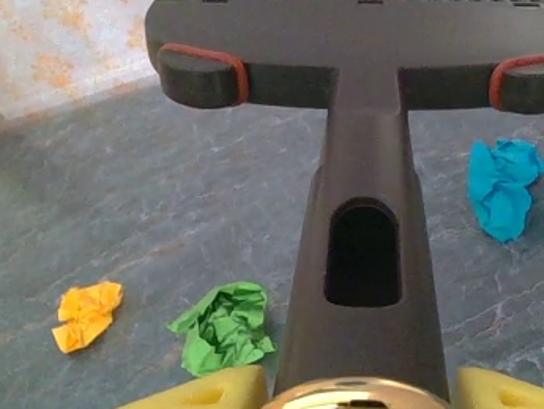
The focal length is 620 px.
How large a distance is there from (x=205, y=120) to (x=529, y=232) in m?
0.339

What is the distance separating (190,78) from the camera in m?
0.174

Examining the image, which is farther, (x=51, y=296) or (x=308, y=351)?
(x=51, y=296)

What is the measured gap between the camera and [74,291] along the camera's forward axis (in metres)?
0.434

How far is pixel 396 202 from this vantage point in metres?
0.110

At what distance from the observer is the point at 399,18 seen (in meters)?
0.187

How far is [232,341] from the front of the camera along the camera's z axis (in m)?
0.342

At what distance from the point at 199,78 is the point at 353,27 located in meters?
0.050

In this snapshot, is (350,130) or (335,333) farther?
(350,130)

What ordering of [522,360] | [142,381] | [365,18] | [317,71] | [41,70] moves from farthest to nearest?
[41,70] → [142,381] → [522,360] → [365,18] → [317,71]

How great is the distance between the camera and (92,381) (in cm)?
40.3

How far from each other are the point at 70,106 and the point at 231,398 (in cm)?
71.7

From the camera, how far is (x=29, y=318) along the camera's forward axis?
485 mm

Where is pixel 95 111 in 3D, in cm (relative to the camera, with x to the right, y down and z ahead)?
(-19.1, -10.4, 70.9)

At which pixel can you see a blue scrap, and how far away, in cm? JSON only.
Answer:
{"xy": [503, 185], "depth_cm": 31.6}

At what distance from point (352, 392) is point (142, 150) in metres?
0.535

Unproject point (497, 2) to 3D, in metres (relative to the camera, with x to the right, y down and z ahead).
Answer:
(0.076, -0.068, 0.195)

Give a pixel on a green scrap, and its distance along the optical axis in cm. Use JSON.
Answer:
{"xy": [226, 326], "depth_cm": 34.7}

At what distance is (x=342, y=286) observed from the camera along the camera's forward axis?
0.325ft
